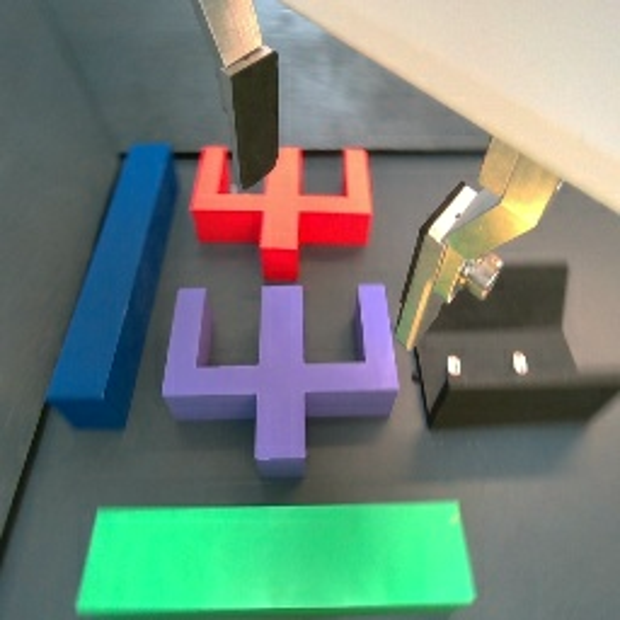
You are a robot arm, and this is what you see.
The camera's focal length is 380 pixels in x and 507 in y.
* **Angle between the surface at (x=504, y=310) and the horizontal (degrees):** 51
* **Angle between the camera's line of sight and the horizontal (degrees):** 53
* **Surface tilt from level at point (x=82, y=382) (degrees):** 1
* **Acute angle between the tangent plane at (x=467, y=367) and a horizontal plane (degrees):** 1
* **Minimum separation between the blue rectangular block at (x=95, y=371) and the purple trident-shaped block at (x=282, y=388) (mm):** 29
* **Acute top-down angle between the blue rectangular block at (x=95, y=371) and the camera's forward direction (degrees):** 2
